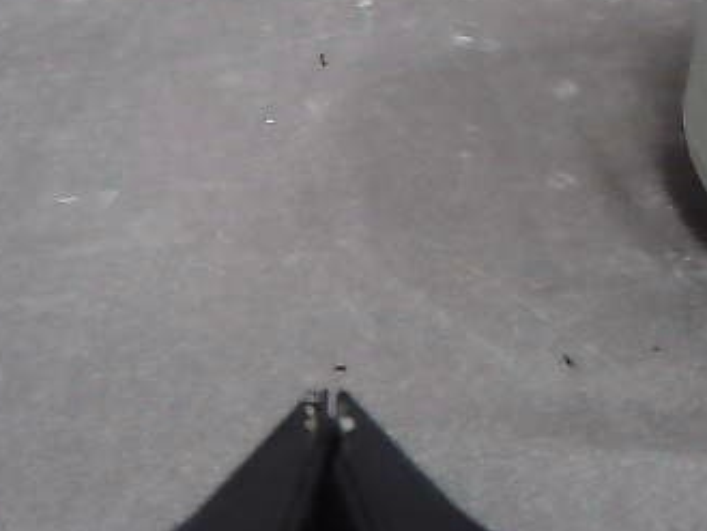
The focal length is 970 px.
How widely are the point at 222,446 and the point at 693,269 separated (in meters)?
0.17

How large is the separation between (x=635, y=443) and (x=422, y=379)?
0.217 feet

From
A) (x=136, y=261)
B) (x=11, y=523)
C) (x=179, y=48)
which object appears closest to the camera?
(x=11, y=523)

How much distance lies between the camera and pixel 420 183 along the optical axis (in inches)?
15.94

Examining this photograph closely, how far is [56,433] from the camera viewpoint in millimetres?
300

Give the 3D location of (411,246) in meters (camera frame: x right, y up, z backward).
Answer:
(0.022, 0.007, -0.369)

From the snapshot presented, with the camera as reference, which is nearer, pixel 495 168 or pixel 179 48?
pixel 495 168

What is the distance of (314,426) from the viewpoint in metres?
0.12

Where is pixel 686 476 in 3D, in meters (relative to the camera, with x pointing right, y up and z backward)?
(0.090, -0.057, -0.271)

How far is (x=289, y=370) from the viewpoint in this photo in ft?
1.04

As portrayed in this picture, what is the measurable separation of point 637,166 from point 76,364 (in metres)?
0.23

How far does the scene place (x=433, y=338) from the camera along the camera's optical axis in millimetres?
325

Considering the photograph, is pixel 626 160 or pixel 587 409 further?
pixel 626 160

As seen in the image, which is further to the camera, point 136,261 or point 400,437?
point 136,261

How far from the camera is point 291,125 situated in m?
0.46

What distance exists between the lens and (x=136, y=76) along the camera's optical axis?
0.51 meters

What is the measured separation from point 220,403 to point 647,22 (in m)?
0.34

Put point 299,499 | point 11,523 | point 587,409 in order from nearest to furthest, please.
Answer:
point 299,499, point 11,523, point 587,409

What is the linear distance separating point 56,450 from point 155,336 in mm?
56

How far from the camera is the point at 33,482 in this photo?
11.23 inches

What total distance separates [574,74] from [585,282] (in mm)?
170

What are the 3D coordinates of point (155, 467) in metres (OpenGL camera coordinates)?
(-0.058, -0.059, -0.286)

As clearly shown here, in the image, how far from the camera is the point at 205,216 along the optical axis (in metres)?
0.40
